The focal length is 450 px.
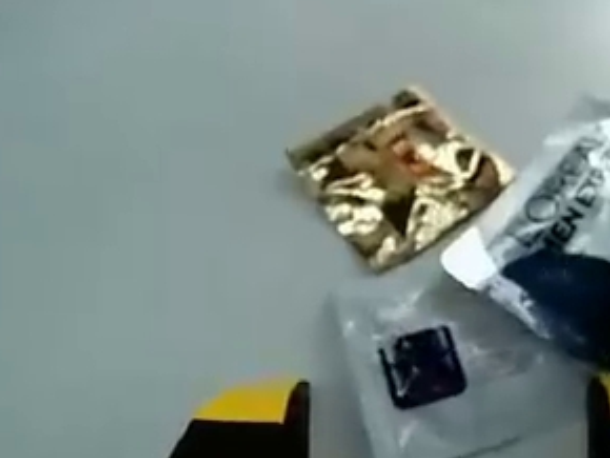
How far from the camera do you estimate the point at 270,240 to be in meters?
0.162

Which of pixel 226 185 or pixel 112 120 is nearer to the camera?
pixel 226 185

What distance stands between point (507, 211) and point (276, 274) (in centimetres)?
8.3

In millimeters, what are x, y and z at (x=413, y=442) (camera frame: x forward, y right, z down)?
(115, 27, 61)

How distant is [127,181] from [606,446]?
0.204 metres

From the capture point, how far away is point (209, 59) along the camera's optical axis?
0.760 ft

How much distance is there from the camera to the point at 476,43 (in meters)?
0.190

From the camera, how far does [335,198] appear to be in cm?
16.2

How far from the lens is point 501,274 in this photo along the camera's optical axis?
0.129 meters

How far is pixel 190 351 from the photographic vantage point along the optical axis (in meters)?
0.148

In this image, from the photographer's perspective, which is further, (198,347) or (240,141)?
(240,141)

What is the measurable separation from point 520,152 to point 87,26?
1.118 feet

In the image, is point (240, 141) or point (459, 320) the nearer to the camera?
point (459, 320)

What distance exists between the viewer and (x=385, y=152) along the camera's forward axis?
166mm

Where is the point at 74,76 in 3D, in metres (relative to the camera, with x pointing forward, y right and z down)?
(0.270, -0.168, -0.097)

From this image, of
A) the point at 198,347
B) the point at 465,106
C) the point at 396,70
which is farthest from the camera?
the point at 396,70

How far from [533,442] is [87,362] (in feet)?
0.519

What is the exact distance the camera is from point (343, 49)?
208 mm

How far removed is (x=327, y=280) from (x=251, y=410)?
56 mm

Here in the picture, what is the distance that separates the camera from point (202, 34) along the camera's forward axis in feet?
0.815

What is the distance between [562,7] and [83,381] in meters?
0.293

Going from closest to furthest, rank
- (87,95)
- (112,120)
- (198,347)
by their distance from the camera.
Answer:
(198,347) → (112,120) → (87,95)

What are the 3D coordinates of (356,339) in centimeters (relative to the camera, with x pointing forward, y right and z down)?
(13.5, 1.5, 3.4)
